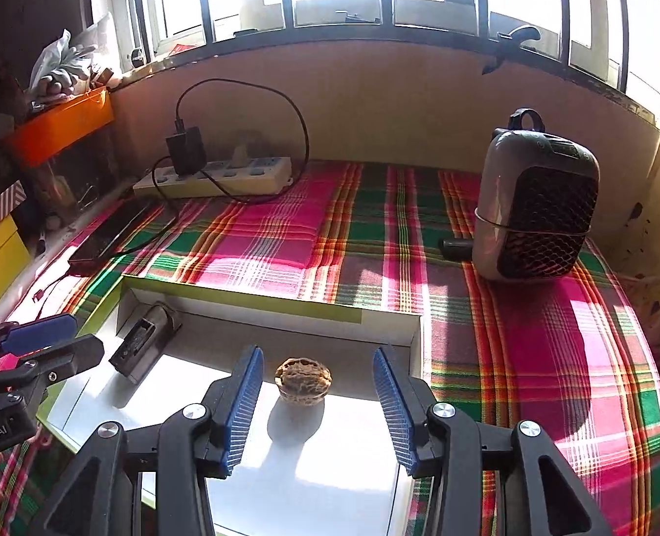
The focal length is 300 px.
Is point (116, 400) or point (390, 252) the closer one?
point (116, 400)

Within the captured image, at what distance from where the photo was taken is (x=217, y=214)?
1.150ft

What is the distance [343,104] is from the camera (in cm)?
40.1

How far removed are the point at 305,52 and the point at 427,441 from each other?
0.465 metres

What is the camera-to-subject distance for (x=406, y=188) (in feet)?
1.257

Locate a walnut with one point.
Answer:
[302,381]

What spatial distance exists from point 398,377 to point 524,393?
13.9 cm

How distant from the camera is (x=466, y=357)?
19.2cm

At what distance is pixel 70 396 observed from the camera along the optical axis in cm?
15.0

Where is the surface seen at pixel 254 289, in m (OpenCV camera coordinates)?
(-0.064, 0.018, 0.250)

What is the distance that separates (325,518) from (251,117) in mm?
507

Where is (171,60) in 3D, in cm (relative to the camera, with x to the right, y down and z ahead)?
(-27.0, -36.9, 37.9)

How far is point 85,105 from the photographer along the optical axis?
0.330 meters

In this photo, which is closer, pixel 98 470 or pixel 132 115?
pixel 98 470

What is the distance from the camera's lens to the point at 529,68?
28.9 cm

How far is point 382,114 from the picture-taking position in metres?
0.400

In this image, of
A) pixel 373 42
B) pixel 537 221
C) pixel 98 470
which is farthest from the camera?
pixel 373 42

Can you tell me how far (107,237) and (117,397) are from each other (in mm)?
239
